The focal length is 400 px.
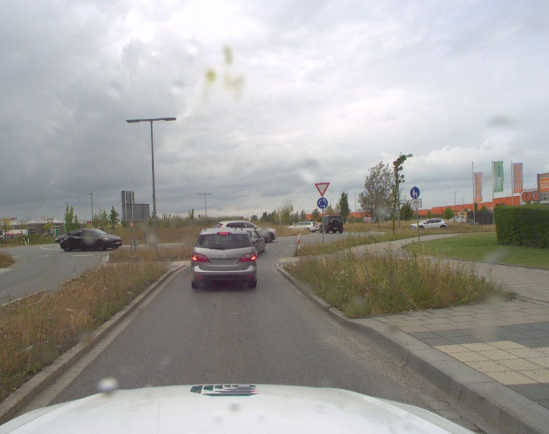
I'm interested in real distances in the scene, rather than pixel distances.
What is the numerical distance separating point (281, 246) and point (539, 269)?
50.3 feet

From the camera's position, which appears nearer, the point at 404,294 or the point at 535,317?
the point at 535,317

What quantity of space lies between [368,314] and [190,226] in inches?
1216

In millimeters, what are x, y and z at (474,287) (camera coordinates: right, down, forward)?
(3356, 1219, 7458)

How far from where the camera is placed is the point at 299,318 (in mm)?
7088

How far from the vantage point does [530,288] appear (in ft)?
26.5

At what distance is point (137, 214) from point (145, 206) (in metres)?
0.76

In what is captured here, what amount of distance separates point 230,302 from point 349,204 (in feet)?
235

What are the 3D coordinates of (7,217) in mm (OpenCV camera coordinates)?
(-50571, 70, 69196)

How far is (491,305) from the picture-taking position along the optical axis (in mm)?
6725

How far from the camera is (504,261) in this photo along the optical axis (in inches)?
496

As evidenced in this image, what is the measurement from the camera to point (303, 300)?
349 inches

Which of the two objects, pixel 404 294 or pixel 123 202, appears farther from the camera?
pixel 123 202

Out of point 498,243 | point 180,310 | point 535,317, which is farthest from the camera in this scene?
point 498,243

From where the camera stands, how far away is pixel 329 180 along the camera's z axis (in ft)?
71.4

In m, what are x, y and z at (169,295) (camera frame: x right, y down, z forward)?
(-2.59, 1.85, 9.31)

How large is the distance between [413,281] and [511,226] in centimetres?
1355

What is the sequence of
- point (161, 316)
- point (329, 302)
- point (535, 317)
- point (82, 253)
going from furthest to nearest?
point (82, 253) → point (329, 302) → point (161, 316) → point (535, 317)

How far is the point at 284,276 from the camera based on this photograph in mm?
12791

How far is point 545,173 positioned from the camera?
60.5 meters

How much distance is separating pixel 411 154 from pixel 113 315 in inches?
1090

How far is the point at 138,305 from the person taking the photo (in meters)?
8.07

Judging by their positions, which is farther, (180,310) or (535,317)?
(180,310)
